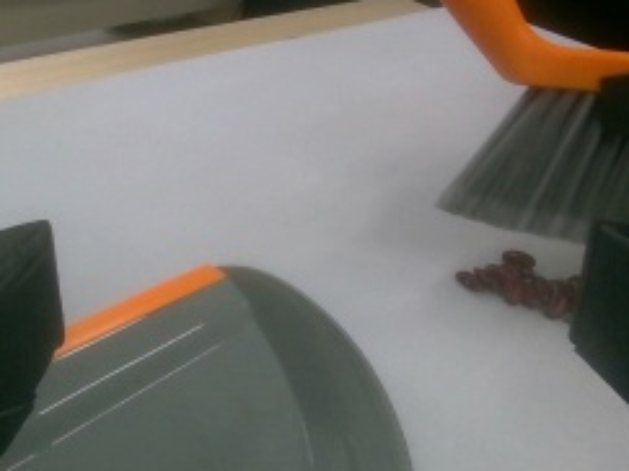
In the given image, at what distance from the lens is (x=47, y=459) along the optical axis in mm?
174

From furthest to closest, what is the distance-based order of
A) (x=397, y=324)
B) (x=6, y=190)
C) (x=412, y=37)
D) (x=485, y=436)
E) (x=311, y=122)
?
1. (x=412, y=37)
2. (x=311, y=122)
3. (x=6, y=190)
4. (x=397, y=324)
5. (x=485, y=436)

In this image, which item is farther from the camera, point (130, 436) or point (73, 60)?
point (73, 60)

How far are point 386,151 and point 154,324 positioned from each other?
0.680ft

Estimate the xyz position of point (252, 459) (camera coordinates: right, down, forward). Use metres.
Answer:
(-0.021, 0.074, 0.189)

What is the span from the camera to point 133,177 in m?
0.30

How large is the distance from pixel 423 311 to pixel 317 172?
116 millimetres

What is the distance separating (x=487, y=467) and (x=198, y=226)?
0.16 meters

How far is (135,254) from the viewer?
10.11 inches

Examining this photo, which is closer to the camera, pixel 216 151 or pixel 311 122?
pixel 216 151

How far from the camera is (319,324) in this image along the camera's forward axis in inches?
8.61

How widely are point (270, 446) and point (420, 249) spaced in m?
0.14

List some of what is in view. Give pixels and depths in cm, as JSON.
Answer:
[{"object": "dustpan", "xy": [229, 412], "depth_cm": 20.0}]

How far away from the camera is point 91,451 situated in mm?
179

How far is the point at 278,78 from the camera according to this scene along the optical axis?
0.43 metres

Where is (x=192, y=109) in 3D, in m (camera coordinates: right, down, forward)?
(-0.083, -0.085, 0.371)

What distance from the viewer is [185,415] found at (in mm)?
196

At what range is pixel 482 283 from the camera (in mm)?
282
